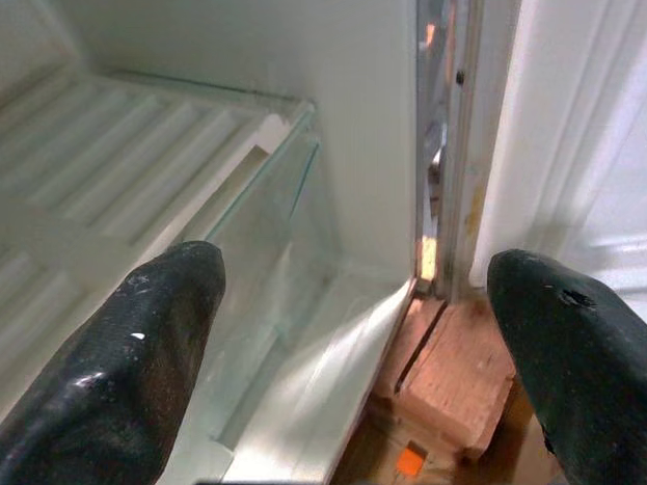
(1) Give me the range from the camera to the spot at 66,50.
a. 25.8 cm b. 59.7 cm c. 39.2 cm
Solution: c
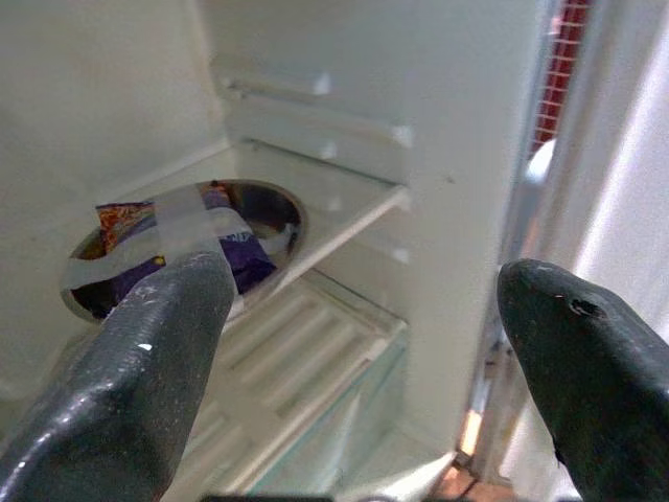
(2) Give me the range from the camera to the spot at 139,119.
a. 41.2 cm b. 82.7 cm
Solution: a
